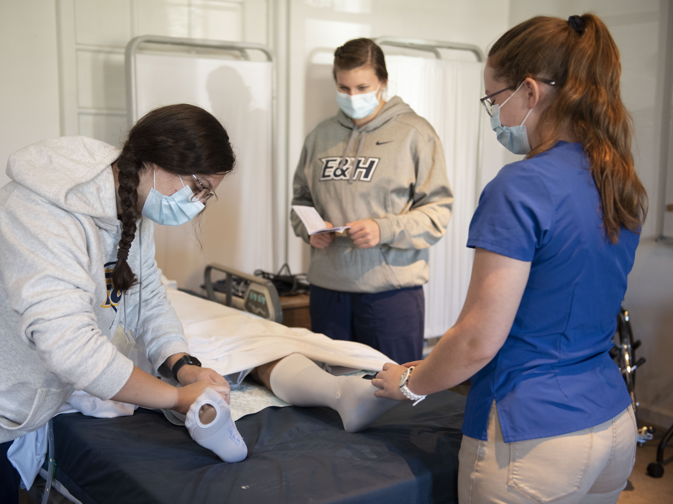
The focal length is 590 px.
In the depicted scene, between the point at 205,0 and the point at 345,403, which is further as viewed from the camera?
the point at 205,0

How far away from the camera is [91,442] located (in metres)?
1.37

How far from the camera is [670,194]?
2914 mm

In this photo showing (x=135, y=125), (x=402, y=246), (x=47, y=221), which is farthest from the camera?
(x=402, y=246)

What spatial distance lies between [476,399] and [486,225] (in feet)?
1.07

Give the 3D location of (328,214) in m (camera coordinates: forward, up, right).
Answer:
(2.32, 0.15, -0.03)

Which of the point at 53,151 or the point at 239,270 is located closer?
the point at 53,151

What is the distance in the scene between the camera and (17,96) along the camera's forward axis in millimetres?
2740

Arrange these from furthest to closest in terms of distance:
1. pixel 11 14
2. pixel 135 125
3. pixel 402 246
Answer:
pixel 11 14, pixel 402 246, pixel 135 125

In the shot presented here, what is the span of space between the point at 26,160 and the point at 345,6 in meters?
2.66

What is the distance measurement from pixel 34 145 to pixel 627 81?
9.44 feet

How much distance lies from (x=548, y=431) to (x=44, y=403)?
0.99 metres

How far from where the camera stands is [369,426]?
147 cm

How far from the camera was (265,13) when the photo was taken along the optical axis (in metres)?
3.22

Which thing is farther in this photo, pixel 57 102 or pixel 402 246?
pixel 57 102

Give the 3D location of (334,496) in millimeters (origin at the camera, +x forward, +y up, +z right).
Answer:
(1115, -463, -5)

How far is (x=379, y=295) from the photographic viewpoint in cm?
219

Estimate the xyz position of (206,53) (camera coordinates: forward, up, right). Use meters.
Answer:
(3.12, 1.06, -0.69)

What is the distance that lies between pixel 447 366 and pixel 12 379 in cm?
86

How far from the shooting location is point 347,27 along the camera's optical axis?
3394 millimetres

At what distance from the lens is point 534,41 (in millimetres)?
1021

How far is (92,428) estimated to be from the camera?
145cm

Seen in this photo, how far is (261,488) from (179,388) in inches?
10.8
